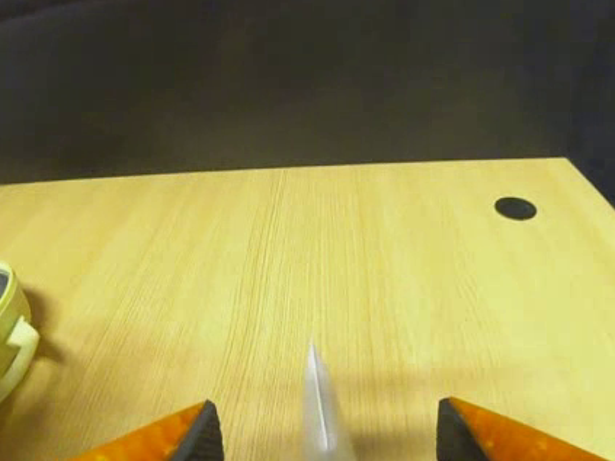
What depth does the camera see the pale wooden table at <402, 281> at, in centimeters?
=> 43.6
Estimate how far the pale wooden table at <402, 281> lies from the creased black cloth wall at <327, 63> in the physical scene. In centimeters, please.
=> 30.5
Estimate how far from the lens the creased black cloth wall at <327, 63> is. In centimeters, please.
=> 52.8
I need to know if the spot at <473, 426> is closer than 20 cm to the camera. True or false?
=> True.
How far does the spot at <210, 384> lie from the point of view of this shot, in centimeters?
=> 35.7
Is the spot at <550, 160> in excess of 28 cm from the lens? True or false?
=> True.
